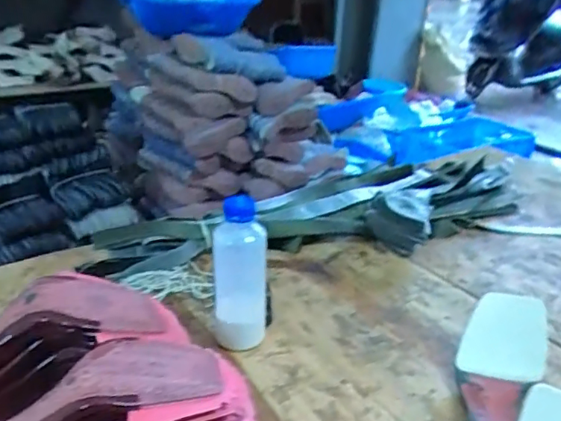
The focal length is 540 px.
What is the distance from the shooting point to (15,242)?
1648mm

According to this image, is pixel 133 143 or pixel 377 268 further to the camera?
pixel 133 143

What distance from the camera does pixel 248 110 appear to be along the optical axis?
6.640ft

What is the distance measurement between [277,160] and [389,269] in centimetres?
147.8

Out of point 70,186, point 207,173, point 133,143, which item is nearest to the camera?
point 70,186

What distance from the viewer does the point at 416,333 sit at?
0.659m

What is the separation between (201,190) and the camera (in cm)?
201.0

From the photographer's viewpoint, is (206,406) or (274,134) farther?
(274,134)

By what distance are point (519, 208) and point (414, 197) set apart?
25.8cm

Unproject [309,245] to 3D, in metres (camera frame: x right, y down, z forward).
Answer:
(0.045, 0.054, 0.846)

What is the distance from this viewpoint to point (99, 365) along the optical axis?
0.417 metres

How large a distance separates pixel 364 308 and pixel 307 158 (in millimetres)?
1694

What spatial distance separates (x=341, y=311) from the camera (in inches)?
27.28

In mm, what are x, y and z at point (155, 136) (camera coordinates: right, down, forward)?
(-484, -284, 2090)

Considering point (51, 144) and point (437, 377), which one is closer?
point (437, 377)

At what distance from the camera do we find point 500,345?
586 millimetres

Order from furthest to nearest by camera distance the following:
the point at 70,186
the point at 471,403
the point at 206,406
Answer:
the point at 70,186, the point at 471,403, the point at 206,406

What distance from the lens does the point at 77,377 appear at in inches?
15.91

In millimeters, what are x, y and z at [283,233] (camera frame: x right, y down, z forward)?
(5, 35, 835)

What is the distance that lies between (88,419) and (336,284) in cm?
42.9

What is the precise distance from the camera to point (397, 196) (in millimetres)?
894

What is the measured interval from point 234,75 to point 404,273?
1368 millimetres

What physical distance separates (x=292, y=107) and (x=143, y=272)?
149.2cm
